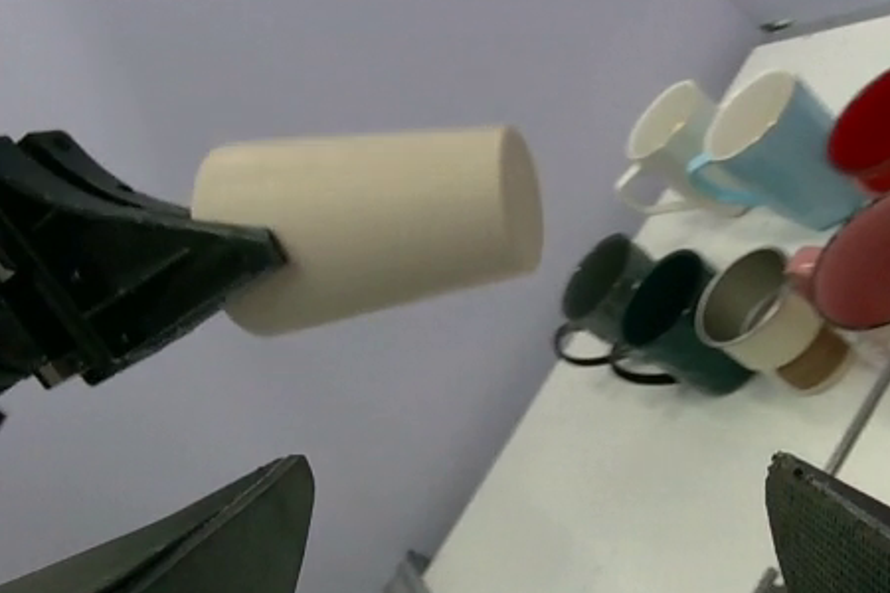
1. Tell me if the beige cup near (778, 344) is further right than the fingers.
1. Yes 2. No
1
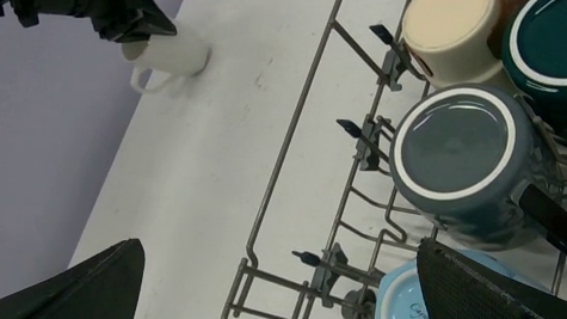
2. Tell me if the grey-teal mug near (475, 167) is further right than the fingers.
1. Yes 2. No
1
